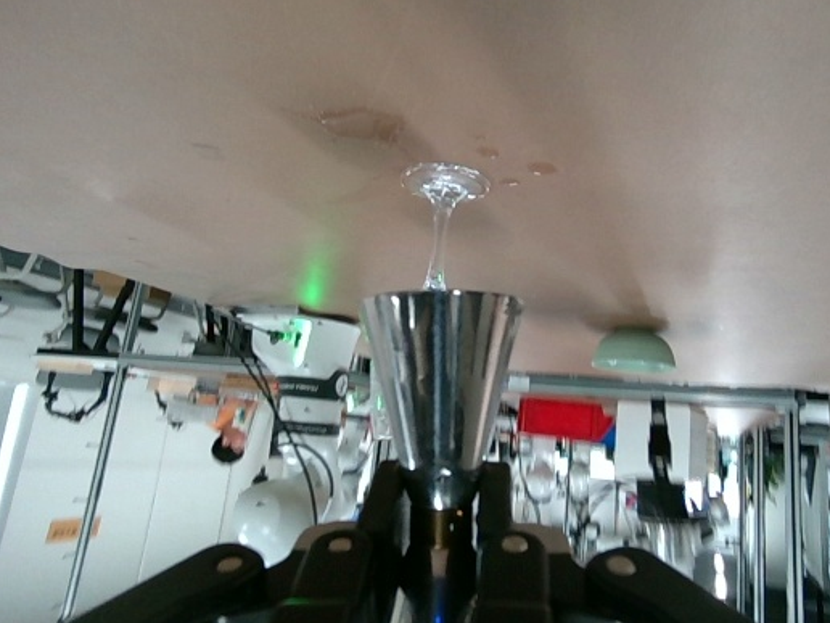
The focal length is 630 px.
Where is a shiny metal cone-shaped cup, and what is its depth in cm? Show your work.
Position in the image: (441, 343)
Edges: (442, 292), (442, 509)
Apparent size = 509 − 292 = 217 px
Real size ≈ 4.8 cm
Distance from the camera = focal length × real size / apparent size = 630 × 4.8 / 217 = 13.9 cm
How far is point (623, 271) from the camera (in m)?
0.68
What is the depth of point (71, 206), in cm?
62.2
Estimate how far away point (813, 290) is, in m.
0.69
